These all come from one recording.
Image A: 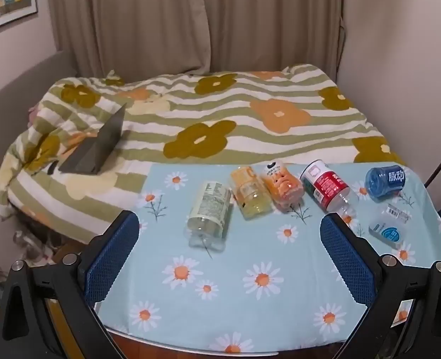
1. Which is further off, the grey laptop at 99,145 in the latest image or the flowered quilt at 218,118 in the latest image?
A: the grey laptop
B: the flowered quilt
B
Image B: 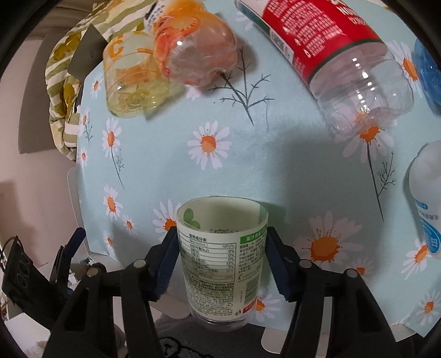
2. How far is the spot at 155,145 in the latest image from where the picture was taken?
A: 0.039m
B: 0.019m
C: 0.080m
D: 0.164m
D
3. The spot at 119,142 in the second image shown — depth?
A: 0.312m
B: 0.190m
B
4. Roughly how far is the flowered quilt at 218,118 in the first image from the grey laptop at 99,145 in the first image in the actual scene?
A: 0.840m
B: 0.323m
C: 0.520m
C
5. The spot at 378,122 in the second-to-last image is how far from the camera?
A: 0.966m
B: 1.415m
A
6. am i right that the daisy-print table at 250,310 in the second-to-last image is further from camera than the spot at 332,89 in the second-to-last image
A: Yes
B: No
B
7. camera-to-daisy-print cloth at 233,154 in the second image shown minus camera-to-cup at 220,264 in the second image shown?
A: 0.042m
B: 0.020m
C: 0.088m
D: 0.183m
A
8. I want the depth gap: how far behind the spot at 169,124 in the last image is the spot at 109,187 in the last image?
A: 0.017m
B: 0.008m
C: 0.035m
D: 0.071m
D
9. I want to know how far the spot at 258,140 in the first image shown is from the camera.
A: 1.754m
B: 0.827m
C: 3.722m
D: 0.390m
B
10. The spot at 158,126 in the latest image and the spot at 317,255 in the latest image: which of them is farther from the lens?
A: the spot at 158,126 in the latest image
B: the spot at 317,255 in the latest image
A
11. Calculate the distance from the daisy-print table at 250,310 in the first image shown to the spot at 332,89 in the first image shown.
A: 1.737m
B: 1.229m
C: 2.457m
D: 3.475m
B
